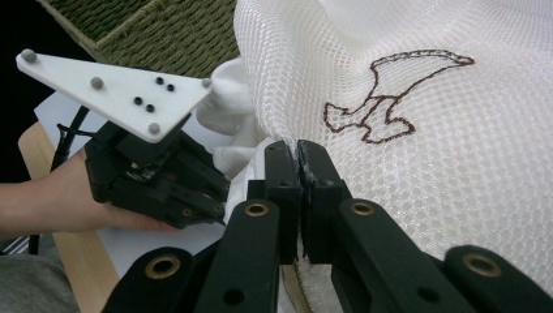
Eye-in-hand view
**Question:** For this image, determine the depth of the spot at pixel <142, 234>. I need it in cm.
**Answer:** Somewhere near 28.8 centimeters.

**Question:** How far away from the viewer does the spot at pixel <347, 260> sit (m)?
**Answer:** It's 0.072 meters away.

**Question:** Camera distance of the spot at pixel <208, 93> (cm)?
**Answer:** 17.2 centimeters from the camera.

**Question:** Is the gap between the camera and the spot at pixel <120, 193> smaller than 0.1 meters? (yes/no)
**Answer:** No

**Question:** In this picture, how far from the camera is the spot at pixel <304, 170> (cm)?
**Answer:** I'd estimate 9.2 centimeters.

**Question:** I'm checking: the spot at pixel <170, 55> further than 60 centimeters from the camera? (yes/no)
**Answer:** No

